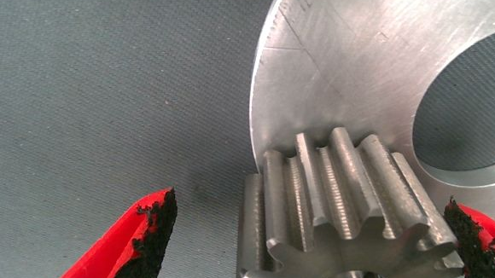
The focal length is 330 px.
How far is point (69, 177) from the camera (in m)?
0.103
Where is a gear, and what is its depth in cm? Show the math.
Location: (347, 246)
Opposite edges: (240, 228), (449, 228)
Span in the image = 449 - 240 = 209 px
Real span ≈ 4.7 cm
Depth = focal length · real span / span in the image = 330 · 4.7 / 209 = 7.4 cm
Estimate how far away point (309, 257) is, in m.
0.068
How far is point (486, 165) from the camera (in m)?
0.111
